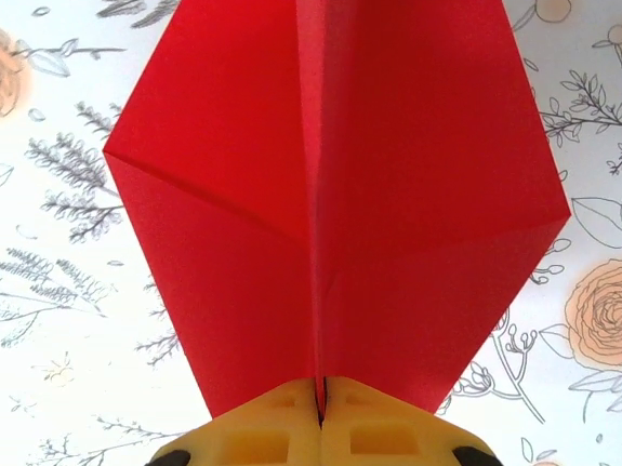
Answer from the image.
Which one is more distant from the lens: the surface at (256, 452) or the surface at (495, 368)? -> the surface at (495, 368)
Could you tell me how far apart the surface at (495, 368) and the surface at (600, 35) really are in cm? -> 11.3 cm
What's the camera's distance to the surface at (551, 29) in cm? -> 12.9 cm
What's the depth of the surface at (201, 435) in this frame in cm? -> 6.7 cm
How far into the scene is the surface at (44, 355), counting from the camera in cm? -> 14.1 cm
